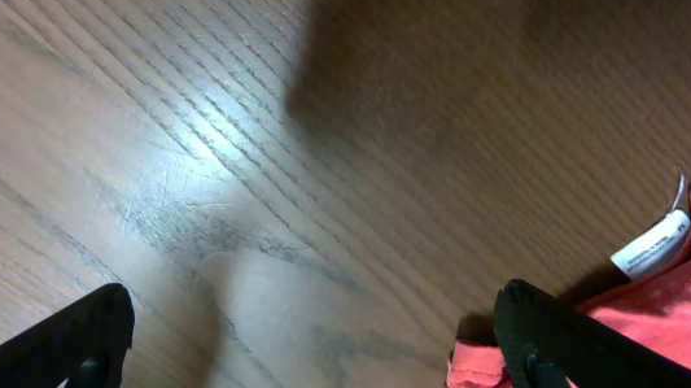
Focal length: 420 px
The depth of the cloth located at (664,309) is 154 millimetres.
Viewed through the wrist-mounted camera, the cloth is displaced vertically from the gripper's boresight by 46 millimetres down.
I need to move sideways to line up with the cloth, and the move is 130 millimetres right.
